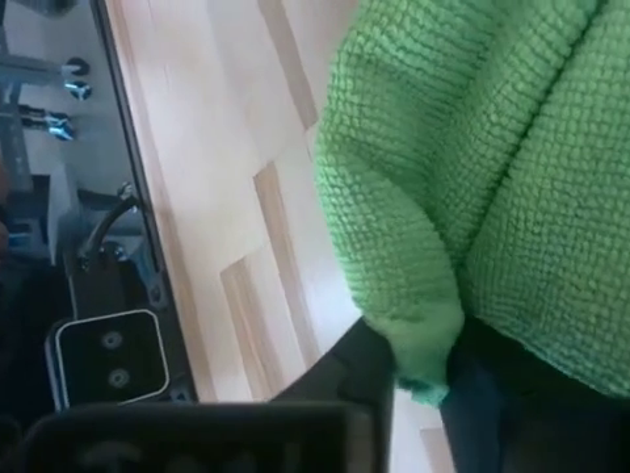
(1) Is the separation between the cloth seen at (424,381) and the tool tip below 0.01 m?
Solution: no
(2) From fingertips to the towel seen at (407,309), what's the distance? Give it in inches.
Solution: 0.8 in
